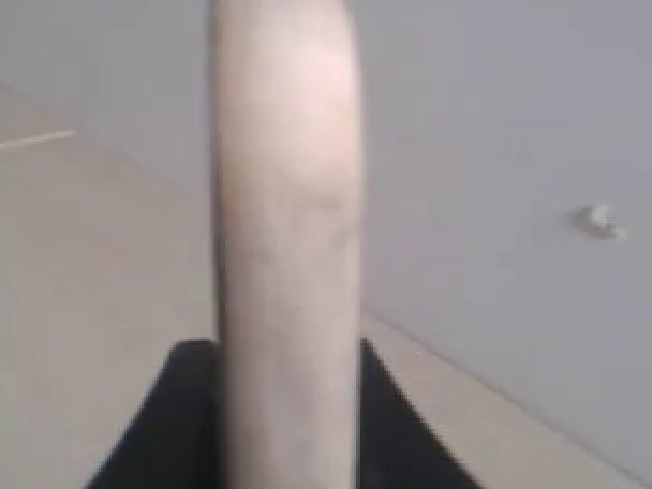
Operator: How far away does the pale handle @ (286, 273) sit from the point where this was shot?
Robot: 3.0 inches from the camera.
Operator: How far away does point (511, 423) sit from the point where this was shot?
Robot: 23.9 inches from the camera.
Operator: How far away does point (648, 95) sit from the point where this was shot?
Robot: 19.6 inches from the camera.
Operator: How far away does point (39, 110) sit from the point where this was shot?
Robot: 38.5 inches from the camera.
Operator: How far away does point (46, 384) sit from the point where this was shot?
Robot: 23.3 inches from the camera.
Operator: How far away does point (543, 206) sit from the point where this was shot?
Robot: 22.2 inches from the camera.
